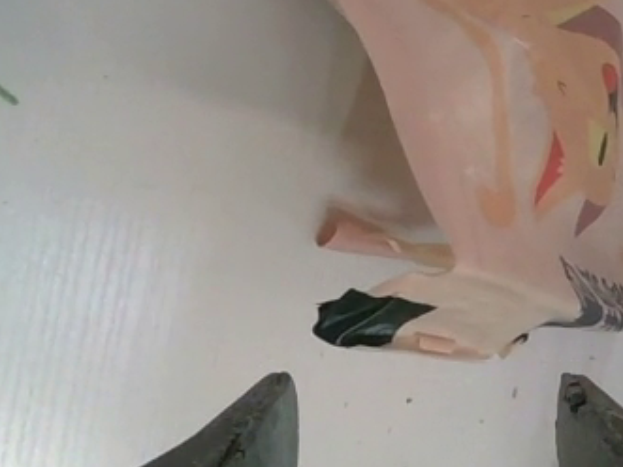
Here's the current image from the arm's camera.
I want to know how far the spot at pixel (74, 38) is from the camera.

23.9 cm

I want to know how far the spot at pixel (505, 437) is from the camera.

53.3 cm

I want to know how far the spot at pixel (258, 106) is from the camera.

29.6 cm

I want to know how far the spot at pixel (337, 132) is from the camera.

33.2 cm

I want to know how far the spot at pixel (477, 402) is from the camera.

48.5 cm

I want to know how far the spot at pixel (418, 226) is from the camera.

39.2 cm

